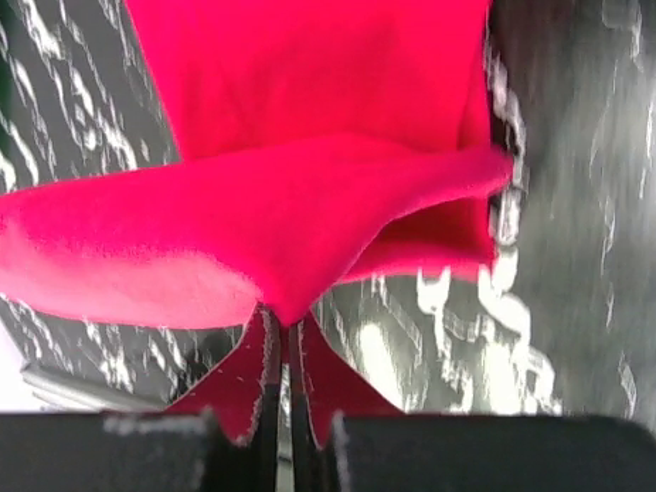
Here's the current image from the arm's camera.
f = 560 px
Prompt: What is the distance between the camera and the spot at <353, 288>, in millimeters?
Response: Roughly 372 mm.

Prompt: Say how far the spot at <628, 297> is from the spot at <458, 285>. I need it in millimeters.
Response: It comes to 86 mm.

Prompt: Guess how far the spot at <237, 98> is from the lens. I need it in millimeters.
Response: I'd estimate 321 mm.

Prompt: Judging from the image, how far is the spot at <184, 355> from the spot at <353, 288>, in millimeters?
Response: Approximately 239 mm.

Prompt: Length of the straight line joining the spot at <200, 33> and the spot at <237, 98>, in millimeters?
Response: 42 mm

Prompt: Can you see whether the spot at <394, 336> or the spot at <628, 297> is farther from the camera?
Response: Looks like the spot at <394, 336>.

